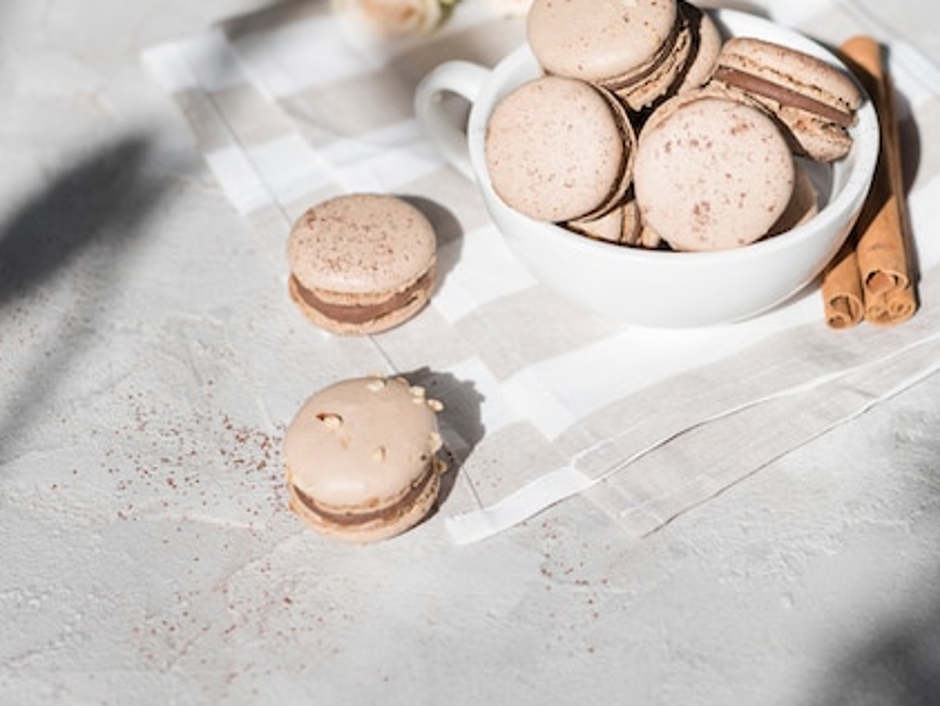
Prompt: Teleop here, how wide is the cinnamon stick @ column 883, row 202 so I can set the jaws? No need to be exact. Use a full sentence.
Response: The estimated width of the cinnamon stick @ column 883, row 202 is 1cm.

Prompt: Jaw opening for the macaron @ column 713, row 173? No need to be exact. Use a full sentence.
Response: The physical width of the macaron @ column 713, row 173 comes out to 4cm.

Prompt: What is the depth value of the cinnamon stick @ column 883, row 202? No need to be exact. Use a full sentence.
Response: The range from the camera to the cinnamon stick @ column 883, row 202 is 78cm.

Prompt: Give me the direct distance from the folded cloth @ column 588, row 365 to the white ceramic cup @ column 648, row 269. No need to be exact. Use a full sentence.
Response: Taking depth into account, the folded cloth @ column 588, row 365 and the white ceramic cup @ column 648, row 269 are 5cm apart.

